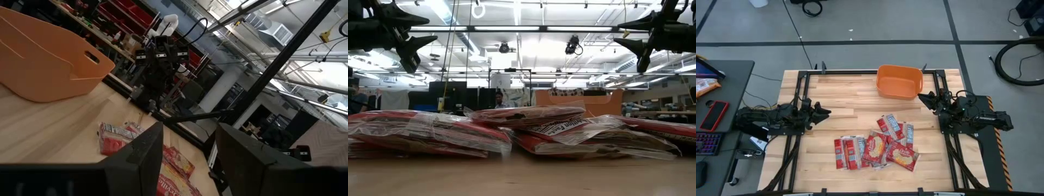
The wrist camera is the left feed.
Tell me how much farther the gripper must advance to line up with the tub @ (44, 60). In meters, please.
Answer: Around 0.247 m to go.
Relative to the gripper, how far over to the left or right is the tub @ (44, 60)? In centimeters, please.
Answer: Should be 26.6 cm to the left.
